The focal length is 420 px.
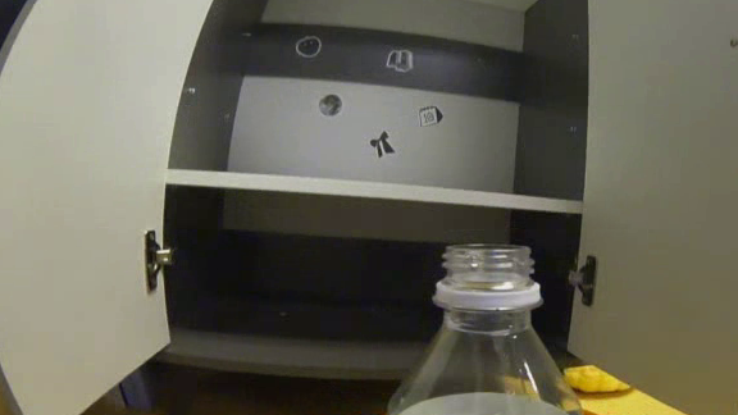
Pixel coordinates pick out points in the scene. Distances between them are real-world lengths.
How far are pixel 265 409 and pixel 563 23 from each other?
0.81m

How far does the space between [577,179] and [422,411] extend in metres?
0.47

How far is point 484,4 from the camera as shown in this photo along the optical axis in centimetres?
71.9

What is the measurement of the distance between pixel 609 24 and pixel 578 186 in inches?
9.60

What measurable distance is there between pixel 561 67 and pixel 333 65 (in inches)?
15.58

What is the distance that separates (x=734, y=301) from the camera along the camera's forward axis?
0.671ft

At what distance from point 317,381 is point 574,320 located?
1.372ft

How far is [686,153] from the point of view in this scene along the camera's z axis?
27.1 centimetres

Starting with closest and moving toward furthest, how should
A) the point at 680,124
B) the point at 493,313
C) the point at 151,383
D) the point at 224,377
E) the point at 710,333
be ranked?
the point at 493,313 → the point at 710,333 → the point at 680,124 → the point at 151,383 → the point at 224,377

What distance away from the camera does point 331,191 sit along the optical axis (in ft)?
1.32

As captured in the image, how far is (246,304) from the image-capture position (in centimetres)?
60.0

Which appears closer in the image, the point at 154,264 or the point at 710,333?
the point at 710,333

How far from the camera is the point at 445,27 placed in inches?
28.38

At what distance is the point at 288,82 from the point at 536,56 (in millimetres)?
448

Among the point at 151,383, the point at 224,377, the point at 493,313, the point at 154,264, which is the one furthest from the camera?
the point at 224,377

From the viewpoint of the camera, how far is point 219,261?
637 mm

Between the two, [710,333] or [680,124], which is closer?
[710,333]

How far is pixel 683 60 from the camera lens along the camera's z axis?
26.9 cm

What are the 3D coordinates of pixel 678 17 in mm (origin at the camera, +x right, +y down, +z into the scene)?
(276, -219, 268)

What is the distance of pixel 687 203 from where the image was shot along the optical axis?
26.7 centimetres

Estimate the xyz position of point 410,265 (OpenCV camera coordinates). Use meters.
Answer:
(0.069, 0.112, 0.686)

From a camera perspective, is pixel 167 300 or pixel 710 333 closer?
pixel 710 333

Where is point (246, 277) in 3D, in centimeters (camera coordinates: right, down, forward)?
(-20.9, 12.6, 65.7)
